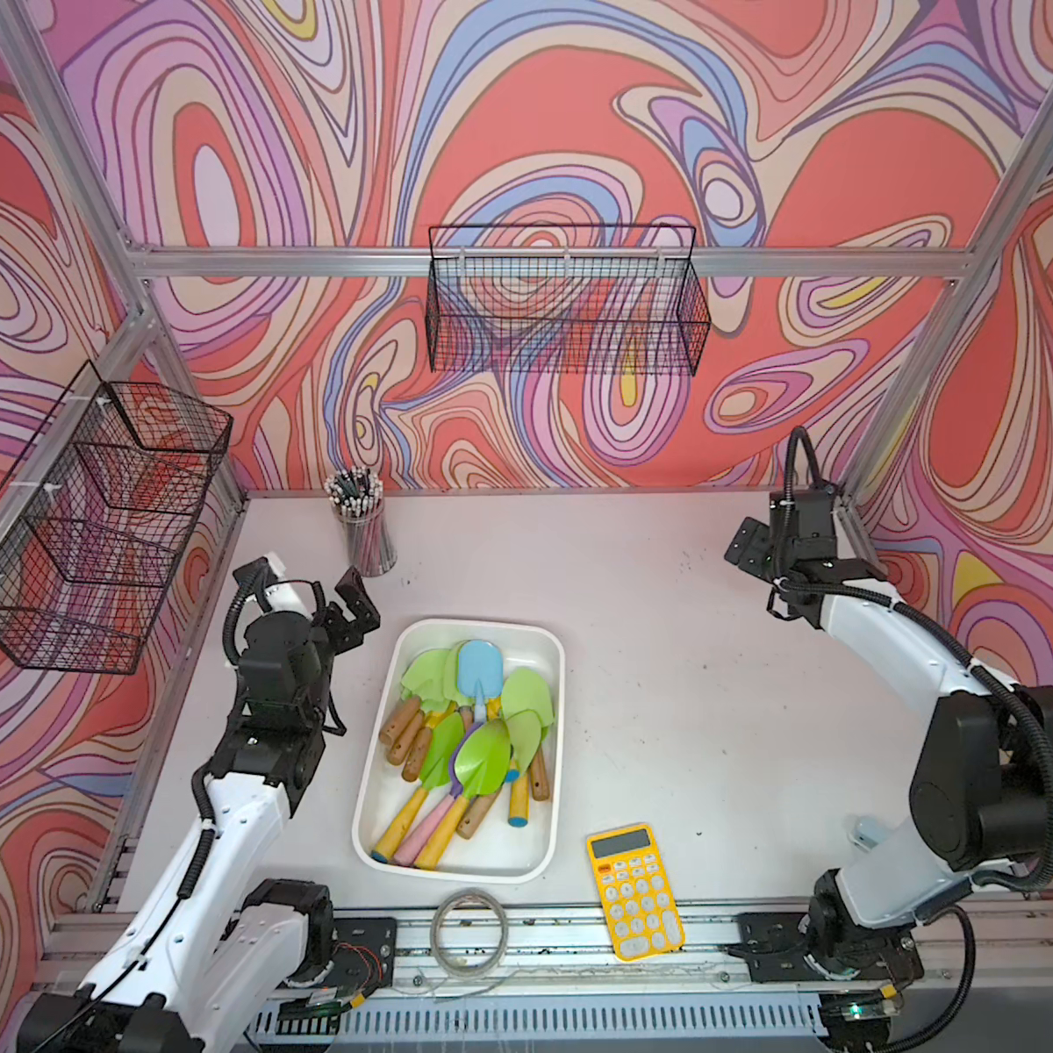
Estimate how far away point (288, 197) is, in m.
0.86
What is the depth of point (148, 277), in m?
0.91
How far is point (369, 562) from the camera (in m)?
1.08
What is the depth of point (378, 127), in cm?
81.1
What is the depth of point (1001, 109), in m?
0.79
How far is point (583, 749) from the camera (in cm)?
91.2
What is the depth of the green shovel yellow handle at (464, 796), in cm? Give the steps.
Opposite edges: (428, 869), (501, 723)
Real size ~ 19.7 cm
Size in pixels = sqrt((501 - 428)**2 + (869 - 723)**2) = 163 px
Focal length ~ 640 px
Distance = focal length * real size / size in pixels = 640 * 19.7 / 163 = 77.3 cm
